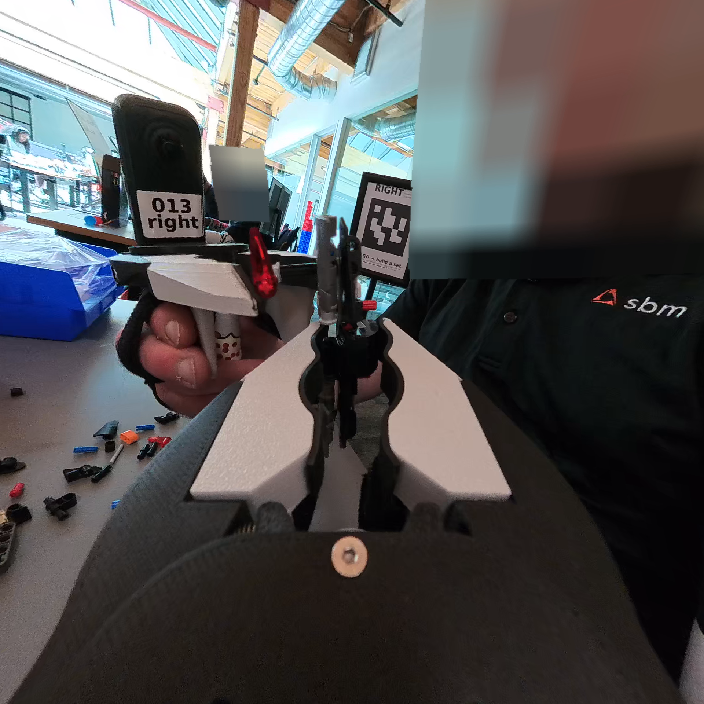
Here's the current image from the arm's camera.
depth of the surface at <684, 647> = 0.209 m.
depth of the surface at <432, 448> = 0.072 m.
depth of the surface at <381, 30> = 3.148 m.
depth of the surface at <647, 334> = 0.210 m.
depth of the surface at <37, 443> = 0.259 m.
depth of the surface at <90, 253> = 0.490 m.
